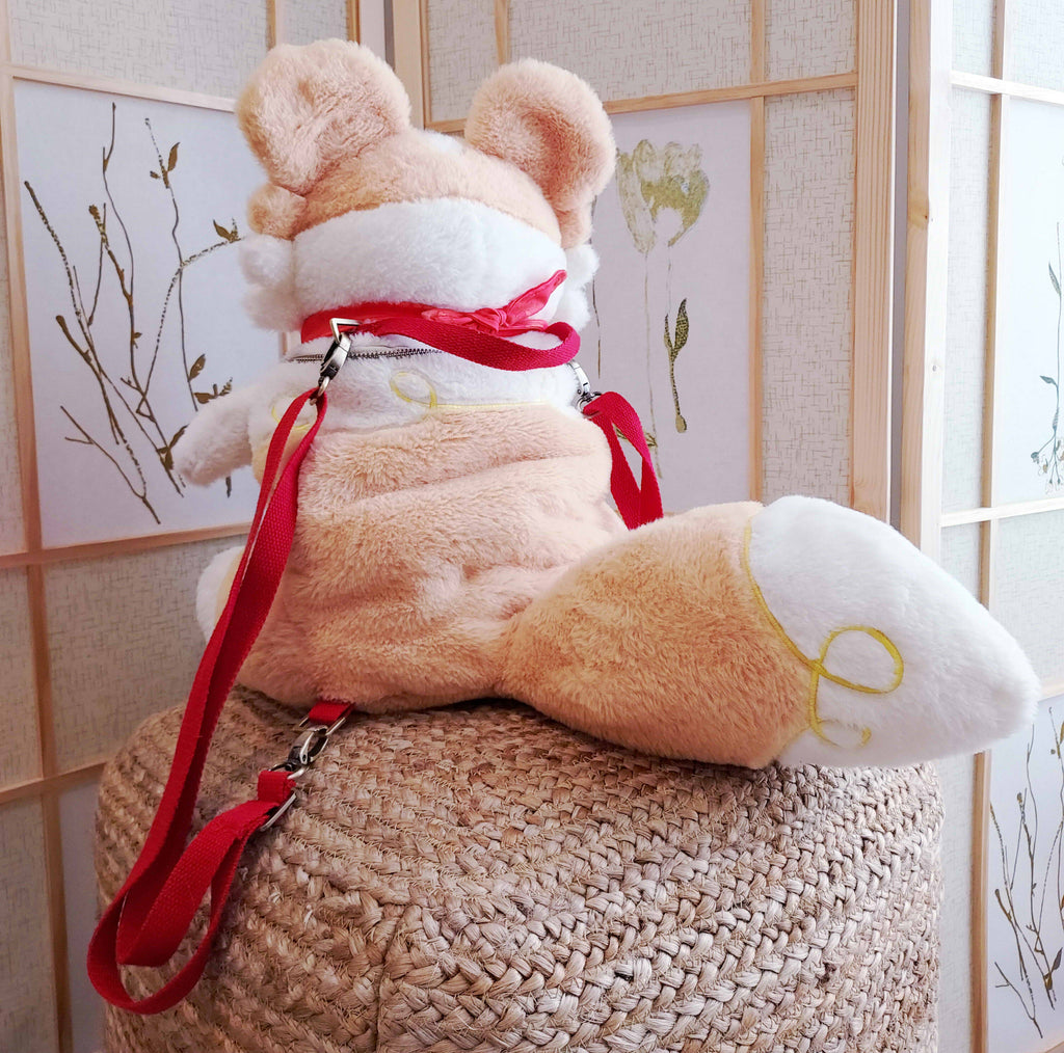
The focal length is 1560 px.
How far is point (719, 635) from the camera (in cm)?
77.9
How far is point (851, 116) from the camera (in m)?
1.116
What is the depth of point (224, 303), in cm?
124.6
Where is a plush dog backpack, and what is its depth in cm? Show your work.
Pixel: (507, 494)
Opposite edges: (239, 115), (902, 762)
Size in the image = sqrt((902 - 239)^2 + (762 - 115)^2) = 926 px
Actual size: about 51.2 cm
Distance = focal length * actual size / size in the image = 1560 * 51.2 / 926 = 86.3 cm
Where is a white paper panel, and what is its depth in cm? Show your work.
Pixel: (165, 288)
Opposite edges: (130, 99), (133, 533)
Size in the image = sqrt((133 - 130)^2 + (533 - 99)^2) = 434 px
Actual size: about 32.8 cm
Distance = focal length * actual size / size in the image = 1560 * 32.8 / 434 = 117.9 cm
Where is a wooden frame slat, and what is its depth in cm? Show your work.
Pixel: (698, 98)
Opposite edges: (426, 111), (855, 81)
Size in the image = sqrt((855 - 426)^2 + (111 - 81)^2) = 430 px
Actual size: about 31.6 cm
Distance = focal length * actual size / size in the image = 1560 * 31.6 / 430 = 114.6 cm
